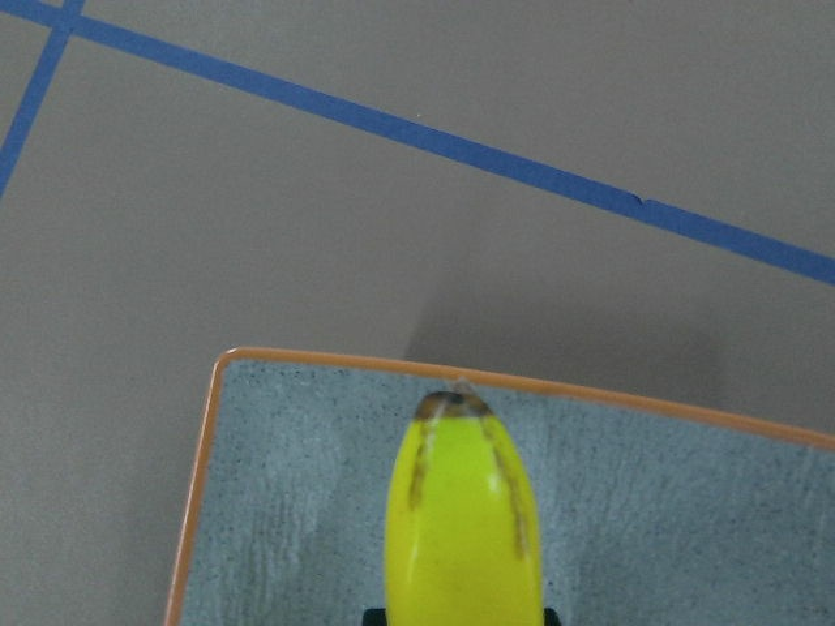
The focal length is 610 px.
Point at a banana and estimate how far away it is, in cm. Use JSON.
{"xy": [462, 527], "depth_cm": 14.6}
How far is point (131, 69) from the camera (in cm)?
27.6
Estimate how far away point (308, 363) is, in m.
0.189
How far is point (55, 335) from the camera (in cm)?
26.9
